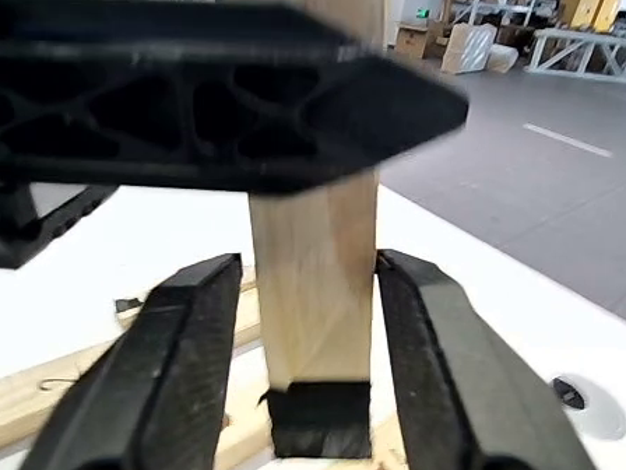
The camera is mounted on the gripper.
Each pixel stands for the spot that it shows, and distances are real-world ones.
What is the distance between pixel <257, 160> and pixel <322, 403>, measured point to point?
2.8 in.
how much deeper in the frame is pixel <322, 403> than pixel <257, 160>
1.5 in.
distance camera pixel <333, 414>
4.5 in.
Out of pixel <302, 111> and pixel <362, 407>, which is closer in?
Pixel <302, 111>.
